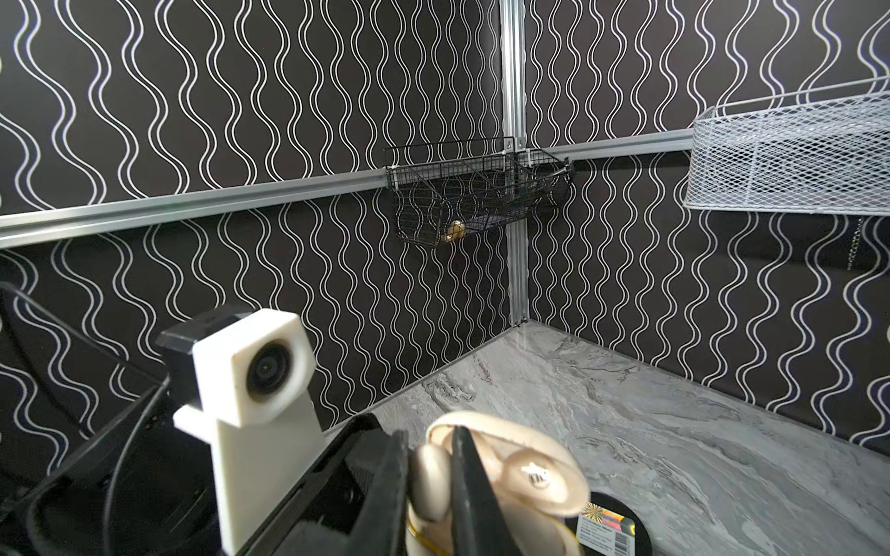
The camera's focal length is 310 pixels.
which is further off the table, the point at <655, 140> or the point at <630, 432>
The point at <655, 140>.
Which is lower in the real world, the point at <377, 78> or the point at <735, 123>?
The point at <735, 123>.
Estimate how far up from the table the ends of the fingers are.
31.7 cm.
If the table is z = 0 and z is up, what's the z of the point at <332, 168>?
41.0 cm.
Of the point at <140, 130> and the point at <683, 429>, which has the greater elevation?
The point at <140, 130>.
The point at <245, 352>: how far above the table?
34.6 cm.
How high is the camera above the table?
39.4 cm.
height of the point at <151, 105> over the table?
49.8 cm.
